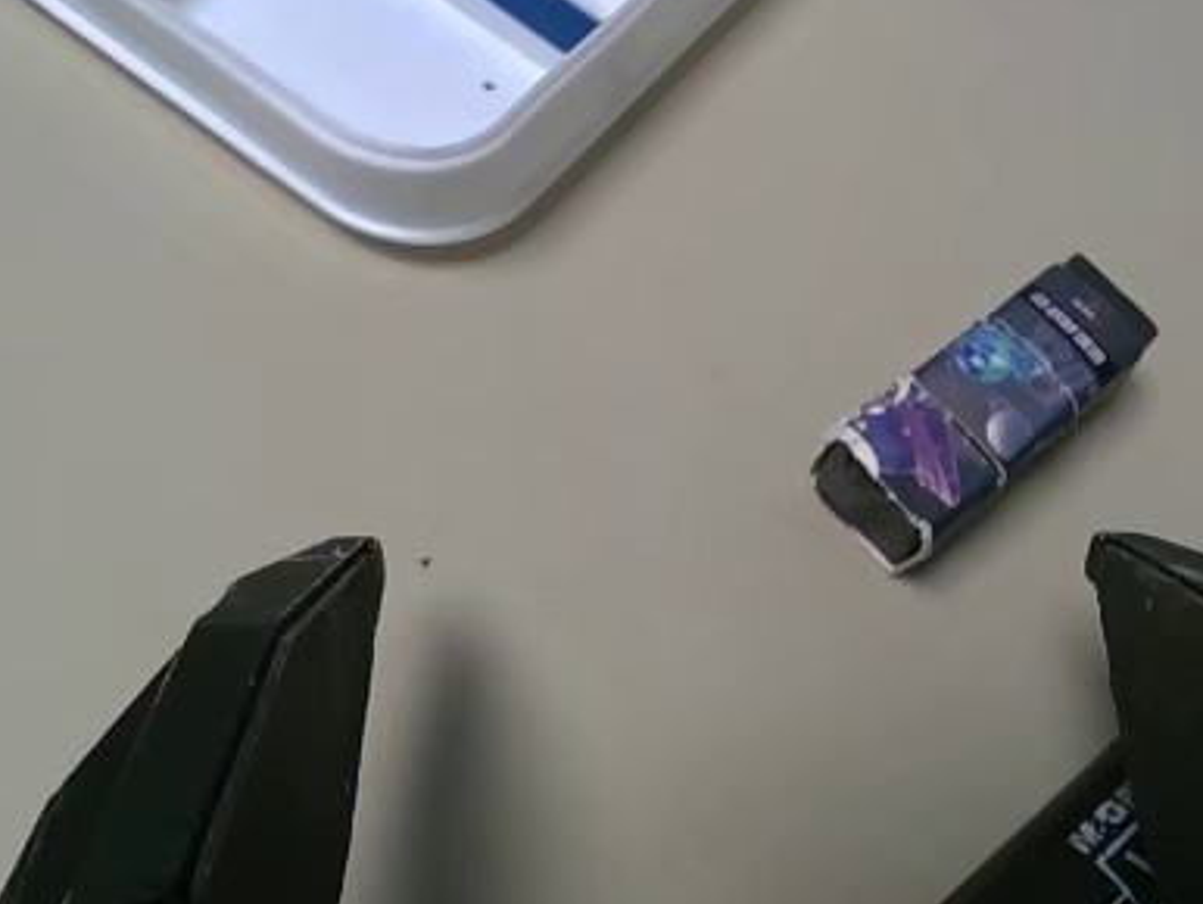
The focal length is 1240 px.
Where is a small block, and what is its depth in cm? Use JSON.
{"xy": [980, 416], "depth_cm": 14.2}
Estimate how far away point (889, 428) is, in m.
0.14
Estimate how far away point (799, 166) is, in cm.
16.7
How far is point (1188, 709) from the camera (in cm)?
10.3
